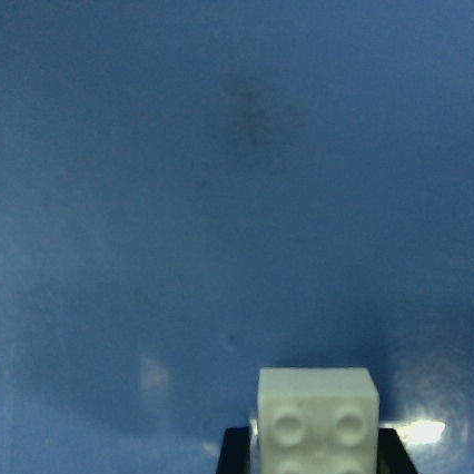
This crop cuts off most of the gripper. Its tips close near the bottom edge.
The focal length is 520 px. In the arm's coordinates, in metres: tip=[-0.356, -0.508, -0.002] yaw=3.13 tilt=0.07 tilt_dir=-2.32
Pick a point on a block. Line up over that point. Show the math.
Block: pixel (318, 414)
Spot straight below the gripper: (315, 454)
Offset right in the image ≈ 0.000 m
Offset up in the image ≈ 0.019 m
Image right, in the arm's axes = (cos(yaw), sin(yaw)) = (cos(3.13), sin(3.13)) = (-1.000, 0.012)
Image up, in the arm's axes = (-sin(yaw), cos(yaw)) = (-0.012, -1.000)
Move = offset right × image right + offset up × image up = 0.000 × (-1.000, 0.012) + 0.019 × (-0.012, -1.000) = (0.000, -0.019) m
Goal = tip + move = (-0.356, -0.508) + (0.000, -0.019) = (-0.356, -0.527) m
Distance to move = √(0.000² + (-0.019)²) = 0.019 m
Lined up already (within 0.02 m)? 0.019 < 0.02, so yes
